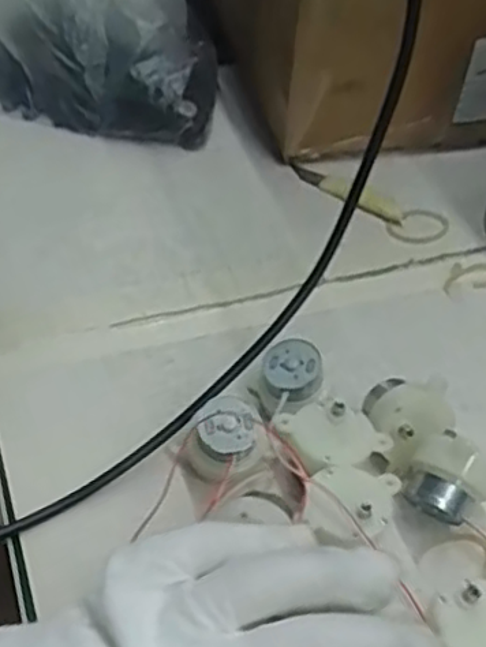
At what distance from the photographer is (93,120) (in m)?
0.489

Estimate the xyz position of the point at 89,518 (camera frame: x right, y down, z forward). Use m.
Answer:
(-0.062, 0.078, 0.308)

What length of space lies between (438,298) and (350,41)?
139 millimetres

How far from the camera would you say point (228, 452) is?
0.302 meters

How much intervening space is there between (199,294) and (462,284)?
132 mm

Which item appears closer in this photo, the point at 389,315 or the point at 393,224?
the point at 389,315

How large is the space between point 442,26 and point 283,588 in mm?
324

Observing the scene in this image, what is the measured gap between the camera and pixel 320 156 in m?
0.472

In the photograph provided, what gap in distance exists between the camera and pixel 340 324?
1.299 feet

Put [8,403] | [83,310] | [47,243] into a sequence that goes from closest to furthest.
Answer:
[8,403] < [83,310] < [47,243]

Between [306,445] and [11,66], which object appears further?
[11,66]

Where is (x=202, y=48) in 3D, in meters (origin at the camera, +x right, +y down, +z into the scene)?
(-0.026, -0.163, 0.512)

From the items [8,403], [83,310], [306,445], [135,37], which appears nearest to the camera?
[306,445]

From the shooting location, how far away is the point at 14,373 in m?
0.360

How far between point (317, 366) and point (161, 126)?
22.0cm

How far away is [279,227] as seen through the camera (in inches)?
17.30

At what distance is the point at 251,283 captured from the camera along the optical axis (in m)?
0.409

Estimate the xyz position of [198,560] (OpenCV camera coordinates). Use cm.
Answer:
(-1.4, 7.6, 24.6)

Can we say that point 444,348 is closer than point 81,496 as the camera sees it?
No

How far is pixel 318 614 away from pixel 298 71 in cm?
30.8

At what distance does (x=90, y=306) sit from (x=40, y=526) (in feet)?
0.406

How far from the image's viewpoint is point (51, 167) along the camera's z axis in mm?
468

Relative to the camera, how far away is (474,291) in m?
0.414
